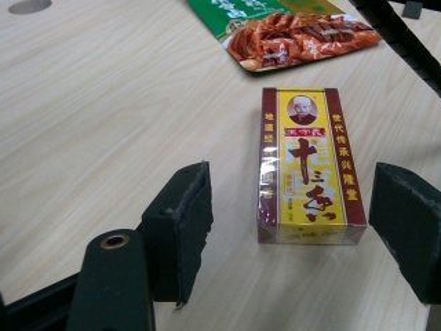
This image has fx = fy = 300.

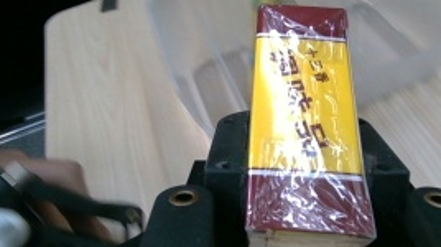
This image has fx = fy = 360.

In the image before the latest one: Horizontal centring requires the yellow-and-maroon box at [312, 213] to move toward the left.
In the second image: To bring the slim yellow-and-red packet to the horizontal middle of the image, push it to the left.
